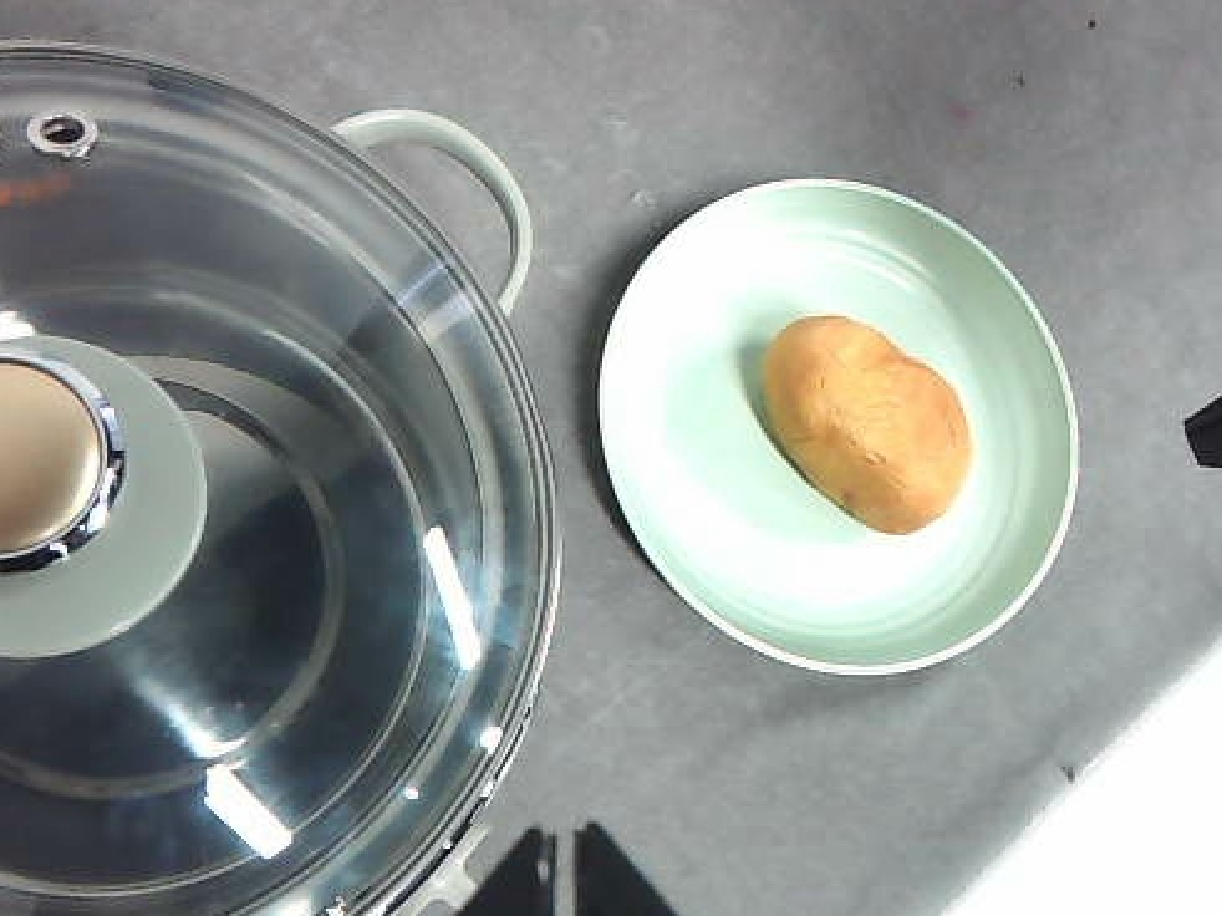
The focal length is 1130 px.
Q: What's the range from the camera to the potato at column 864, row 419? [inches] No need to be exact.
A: 17 inches
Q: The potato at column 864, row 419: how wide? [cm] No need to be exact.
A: 6 centimetres
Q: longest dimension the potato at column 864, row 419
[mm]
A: 91 millimetres
